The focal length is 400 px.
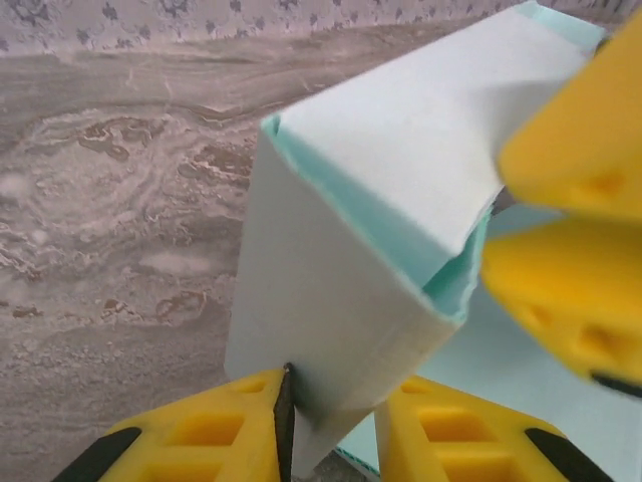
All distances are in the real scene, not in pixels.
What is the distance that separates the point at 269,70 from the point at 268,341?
0.296 m

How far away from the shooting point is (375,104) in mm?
80

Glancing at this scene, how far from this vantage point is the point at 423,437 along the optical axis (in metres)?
0.060

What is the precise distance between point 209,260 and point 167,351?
50 mm

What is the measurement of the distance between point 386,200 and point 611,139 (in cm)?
3.6

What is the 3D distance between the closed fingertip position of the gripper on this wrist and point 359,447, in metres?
0.066

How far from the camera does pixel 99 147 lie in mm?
245

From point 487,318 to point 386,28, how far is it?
365 mm

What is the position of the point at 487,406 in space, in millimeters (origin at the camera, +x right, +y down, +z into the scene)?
(29, 29, 70)

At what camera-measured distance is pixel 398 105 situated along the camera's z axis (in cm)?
8.3

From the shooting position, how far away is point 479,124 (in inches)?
3.47

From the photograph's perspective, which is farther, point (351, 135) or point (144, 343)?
point (144, 343)

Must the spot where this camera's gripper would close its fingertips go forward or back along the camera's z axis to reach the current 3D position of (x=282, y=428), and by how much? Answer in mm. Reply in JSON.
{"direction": "back", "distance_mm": 19}

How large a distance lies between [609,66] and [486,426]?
0.063m

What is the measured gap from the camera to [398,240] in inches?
2.49

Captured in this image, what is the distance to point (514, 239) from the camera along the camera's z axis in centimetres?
9.5

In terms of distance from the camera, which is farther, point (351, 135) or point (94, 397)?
point (94, 397)

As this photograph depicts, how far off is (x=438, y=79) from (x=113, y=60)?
32.2 centimetres

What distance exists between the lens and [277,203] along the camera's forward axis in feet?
0.242

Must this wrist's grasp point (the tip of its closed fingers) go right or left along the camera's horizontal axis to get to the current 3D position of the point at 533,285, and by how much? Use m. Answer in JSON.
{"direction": "right", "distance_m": 0.045}

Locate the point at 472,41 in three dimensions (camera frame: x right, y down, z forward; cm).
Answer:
(4.5, -6.2, 12.0)

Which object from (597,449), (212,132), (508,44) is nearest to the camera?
(508,44)

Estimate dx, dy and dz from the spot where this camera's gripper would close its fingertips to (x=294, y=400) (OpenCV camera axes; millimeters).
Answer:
(-9, 4, 3)

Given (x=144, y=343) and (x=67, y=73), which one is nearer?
(x=144, y=343)

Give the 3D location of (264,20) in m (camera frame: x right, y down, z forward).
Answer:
(-0.065, -0.235, 0.415)

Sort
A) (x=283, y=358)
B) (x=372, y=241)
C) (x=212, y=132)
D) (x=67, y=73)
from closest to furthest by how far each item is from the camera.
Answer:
(x=372, y=241) < (x=283, y=358) < (x=212, y=132) < (x=67, y=73)

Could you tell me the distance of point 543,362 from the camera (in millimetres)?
177
